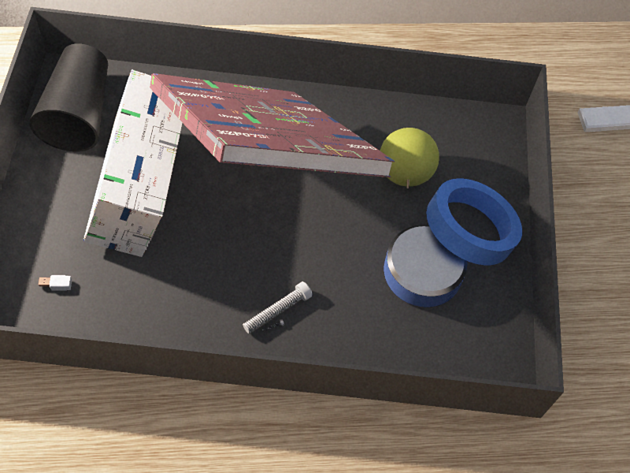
- How far back from the lens is the bolt @ (279, 307) in millimeters? Number only.
= 898
- Can you estimate how far the plug @ (56, 282) is from the bolt @ (279, 307) in millimeters? Number only.
= 232
- Is the can @ (423, 268) farther from the camera than point (112, 88)?
= no
- How far is the box @ (135, 171) from me, looking through this camera in millimeters? Number only.
= 868
